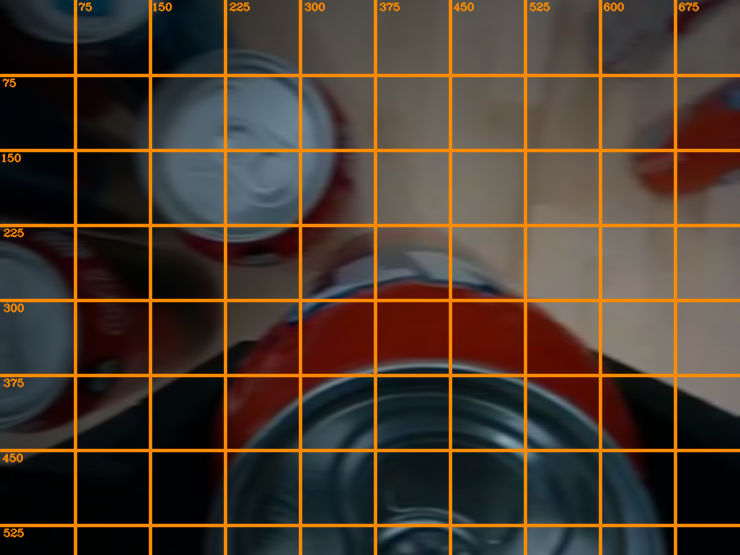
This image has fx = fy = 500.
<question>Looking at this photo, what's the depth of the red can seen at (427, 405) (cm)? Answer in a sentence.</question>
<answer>The camera is separated from the red can seen at (427, 405) by 6.3 centimeters.</answer>
